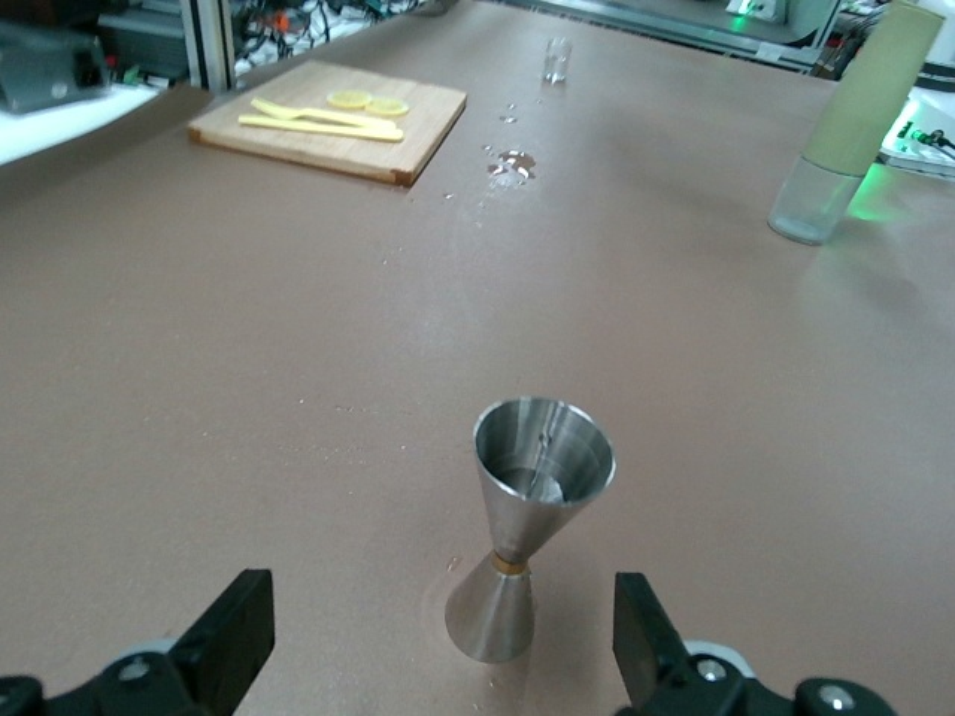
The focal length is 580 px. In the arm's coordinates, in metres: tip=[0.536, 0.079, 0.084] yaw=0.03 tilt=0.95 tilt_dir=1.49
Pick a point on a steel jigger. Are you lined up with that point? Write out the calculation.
Steel jigger: pixel (536, 536)
Going straight down, the gripper lands at: (423, 706)
Offset right in the picture ≈ 0.032 m
Offset up in the picture ≈ 0.028 m
Picture right, in the arm's axes = (cos(yaw), sin(yaw)) = (cos(0.03), sin(0.03)) = (1.000, 0.030)
Picture up, in the arm's axes = (-sin(yaw), cos(yaw)) = (-0.030, 1.000)
Move = offset right * picture right + offset up * picture up = 0.032 * (1.000, 0.030) + 0.028 * (-0.030, 1.000) = (0.031, 0.029) m
Target = tip + move = (0.536, 0.079) + (0.031, 0.029) = (0.567, 0.108) m
Distance to move = sqrt(0.031^2 + 0.029^2) = 0.042 m
Lined up (within 0.02 m)? 0.042 >= 0.02, so no
